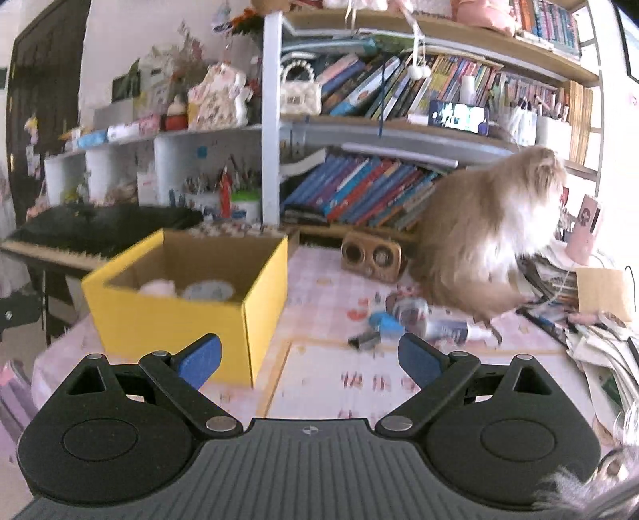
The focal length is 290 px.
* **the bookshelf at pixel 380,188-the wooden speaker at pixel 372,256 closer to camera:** The wooden speaker
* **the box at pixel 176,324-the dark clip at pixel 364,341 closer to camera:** The box
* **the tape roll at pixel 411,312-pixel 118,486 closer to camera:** Pixel 118,486
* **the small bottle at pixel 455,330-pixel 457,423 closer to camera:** Pixel 457,423
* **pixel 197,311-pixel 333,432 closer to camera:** Pixel 333,432
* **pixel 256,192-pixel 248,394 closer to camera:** Pixel 248,394
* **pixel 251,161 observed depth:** 0.980 m
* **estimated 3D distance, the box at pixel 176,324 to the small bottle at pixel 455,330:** 0.376 m
